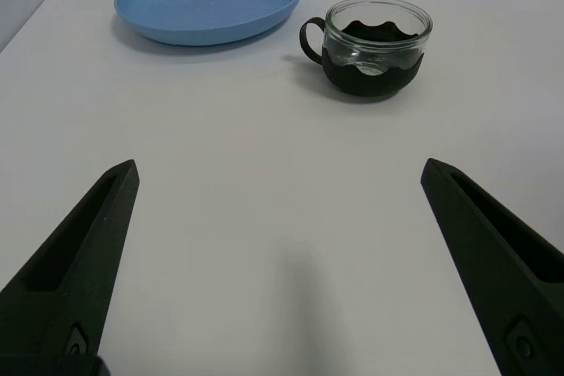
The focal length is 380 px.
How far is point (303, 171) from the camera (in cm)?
24.8
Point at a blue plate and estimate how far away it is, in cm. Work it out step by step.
Location: (184, 9)
Edge pixels: (115, 9), (293, 9)
Apparent size = 293 − 115 = 178 px
Real size ≈ 18.8 cm
Distance from the camera = focal length × real size / apparent size = 380 × 18.8 / 178 = 40.1 cm
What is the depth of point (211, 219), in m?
0.226
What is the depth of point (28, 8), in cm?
45.6
